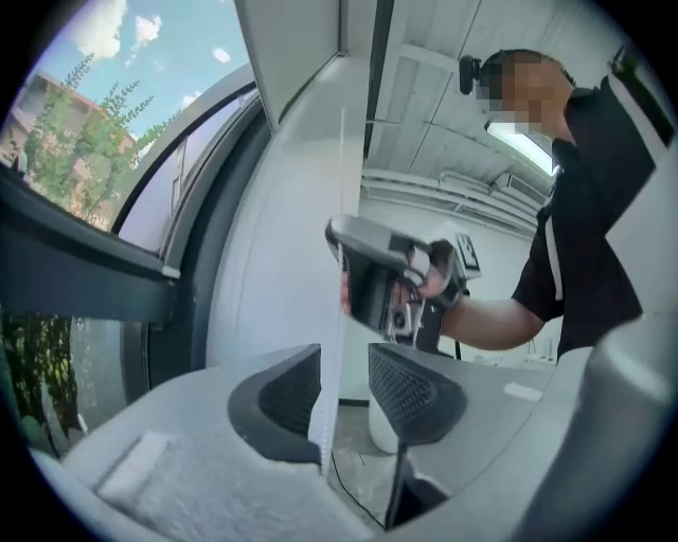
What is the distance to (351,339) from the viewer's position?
1.464m

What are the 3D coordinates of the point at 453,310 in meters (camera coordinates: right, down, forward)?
(0.136, 0.051, 0.162)

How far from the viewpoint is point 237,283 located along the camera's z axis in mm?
238

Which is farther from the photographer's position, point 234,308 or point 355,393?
point 355,393

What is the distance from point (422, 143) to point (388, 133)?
384 millimetres

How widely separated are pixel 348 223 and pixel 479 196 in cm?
231.2

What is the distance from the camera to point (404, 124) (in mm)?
1191

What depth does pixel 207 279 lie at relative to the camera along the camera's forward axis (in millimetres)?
224

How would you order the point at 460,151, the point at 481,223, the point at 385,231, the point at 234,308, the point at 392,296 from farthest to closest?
the point at 481,223
the point at 460,151
the point at 234,308
the point at 392,296
the point at 385,231

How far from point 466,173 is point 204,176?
2.444 meters

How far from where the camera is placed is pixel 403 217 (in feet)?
6.241

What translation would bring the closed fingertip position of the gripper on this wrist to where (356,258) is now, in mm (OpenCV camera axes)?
(11, -64, 63)

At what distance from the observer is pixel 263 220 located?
0.263 m

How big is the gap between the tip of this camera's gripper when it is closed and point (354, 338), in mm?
1499

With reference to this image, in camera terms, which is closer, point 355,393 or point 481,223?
point 355,393

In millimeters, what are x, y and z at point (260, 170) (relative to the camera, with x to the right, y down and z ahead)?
(-169, -210, 293)

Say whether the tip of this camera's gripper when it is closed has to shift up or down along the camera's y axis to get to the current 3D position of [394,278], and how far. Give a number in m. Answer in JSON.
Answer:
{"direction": "up", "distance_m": 0.041}

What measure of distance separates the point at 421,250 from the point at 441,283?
0.124ft

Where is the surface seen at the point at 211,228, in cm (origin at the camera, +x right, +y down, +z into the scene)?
(-21.9, -6.9, 22.9)

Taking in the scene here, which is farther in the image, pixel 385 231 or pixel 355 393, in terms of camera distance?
pixel 355 393

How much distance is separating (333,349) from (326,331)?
0.090 feet

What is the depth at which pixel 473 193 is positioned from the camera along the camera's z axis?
147.1cm

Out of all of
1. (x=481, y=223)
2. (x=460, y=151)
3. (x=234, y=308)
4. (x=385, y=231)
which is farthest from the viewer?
(x=481, y=223)

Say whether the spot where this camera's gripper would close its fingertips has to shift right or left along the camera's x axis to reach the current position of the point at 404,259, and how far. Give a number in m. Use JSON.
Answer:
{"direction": "right", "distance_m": 0.053}

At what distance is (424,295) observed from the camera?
0.480 ft

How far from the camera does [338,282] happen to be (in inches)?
9.23

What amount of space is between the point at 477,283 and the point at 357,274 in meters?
2.435
